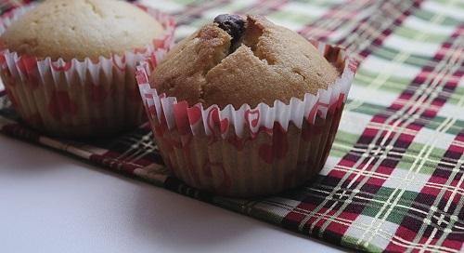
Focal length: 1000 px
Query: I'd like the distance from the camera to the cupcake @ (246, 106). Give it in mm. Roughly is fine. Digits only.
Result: 315
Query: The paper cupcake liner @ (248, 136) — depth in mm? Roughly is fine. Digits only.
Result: 322
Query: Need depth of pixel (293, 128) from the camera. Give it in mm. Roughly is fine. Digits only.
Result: 324
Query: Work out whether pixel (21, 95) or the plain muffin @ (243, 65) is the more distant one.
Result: pixel (21, 95)
